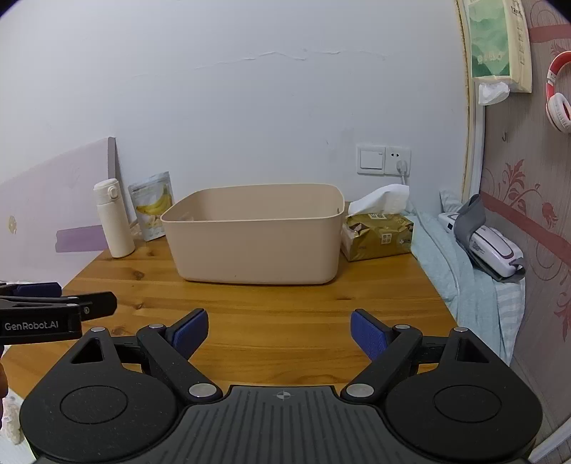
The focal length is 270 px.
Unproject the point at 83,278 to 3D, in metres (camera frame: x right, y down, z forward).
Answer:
(-0.438, 0.059, 0.463)

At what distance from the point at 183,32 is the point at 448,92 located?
82.2 centimetres

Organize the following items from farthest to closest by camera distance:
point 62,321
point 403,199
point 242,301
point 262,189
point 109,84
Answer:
1. point 109,84
2. point 262,189
3. point 403,199
4. point 242,301
5. point 62,321

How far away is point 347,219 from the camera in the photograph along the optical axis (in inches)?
18.76

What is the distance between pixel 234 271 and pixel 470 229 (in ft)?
1.679

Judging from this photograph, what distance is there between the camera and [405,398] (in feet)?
0.169

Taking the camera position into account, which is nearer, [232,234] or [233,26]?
[232,234]

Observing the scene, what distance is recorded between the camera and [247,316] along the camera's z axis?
0.358m

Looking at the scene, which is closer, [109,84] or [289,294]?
[289,294]

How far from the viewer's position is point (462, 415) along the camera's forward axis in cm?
4.1

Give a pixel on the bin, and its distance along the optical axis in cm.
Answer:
(255, 237), 35.5 cm

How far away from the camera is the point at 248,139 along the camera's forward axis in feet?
2.351

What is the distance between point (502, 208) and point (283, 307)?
2.263 ft

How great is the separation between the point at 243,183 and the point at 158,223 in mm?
289

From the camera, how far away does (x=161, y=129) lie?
2.300 feet

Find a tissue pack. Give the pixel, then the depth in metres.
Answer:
(378, 234), 0.446 metres

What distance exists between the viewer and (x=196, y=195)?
52.1 cm

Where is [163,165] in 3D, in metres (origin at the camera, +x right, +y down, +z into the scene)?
(-0.379, -0.273, 0.755)

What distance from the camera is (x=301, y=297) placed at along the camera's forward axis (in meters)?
0.388
